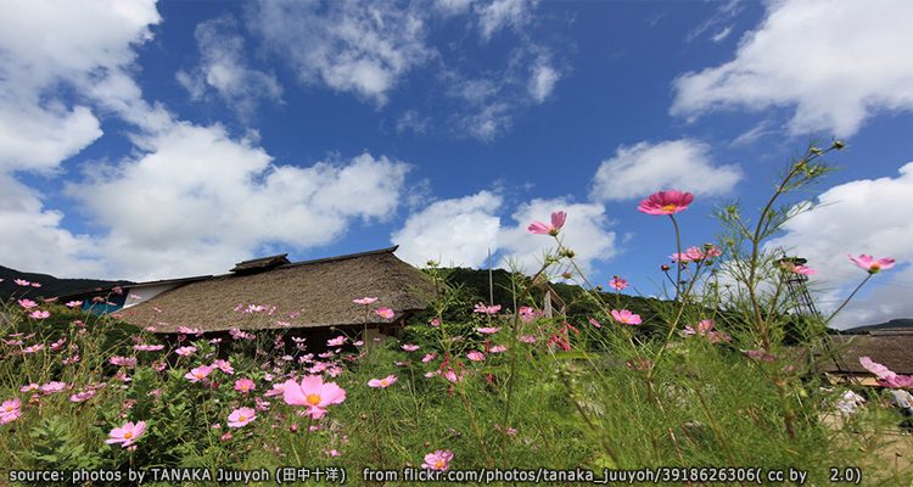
### So how long's the magenta cosmos flower at pixel <313, 395>?
roughly 7.5 cm

